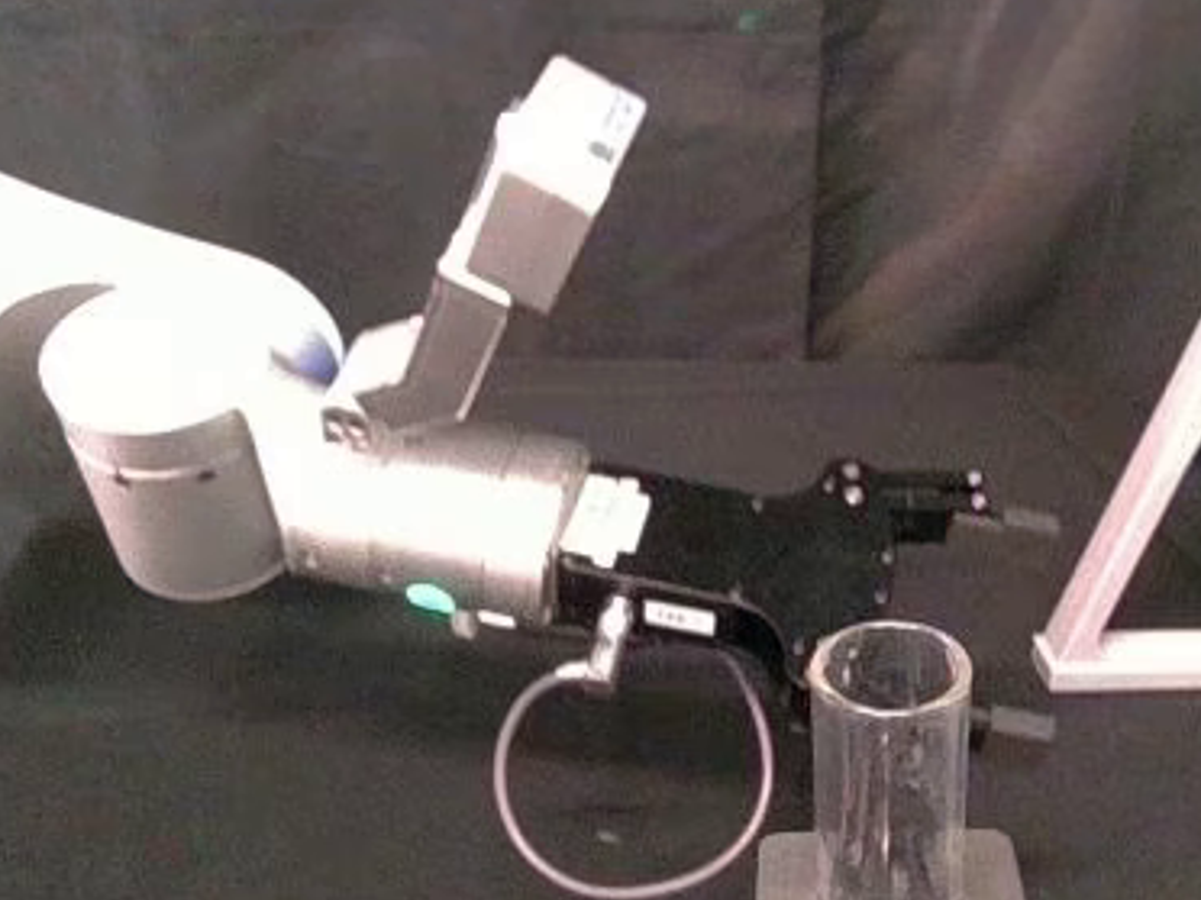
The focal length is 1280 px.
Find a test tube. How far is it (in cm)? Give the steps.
Pixel: (889, 682)
Opposite edges: (821, 877), (960, 877)
Span in pixels = 960 - 821 = 139 px
Real span: about 1.5 cm
Depth = focal length * real span / span in pixels = 1280 * 1.5 / 139 = 13.8 cm
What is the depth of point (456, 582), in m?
0.37
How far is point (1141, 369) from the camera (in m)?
0.86
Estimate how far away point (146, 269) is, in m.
0.39
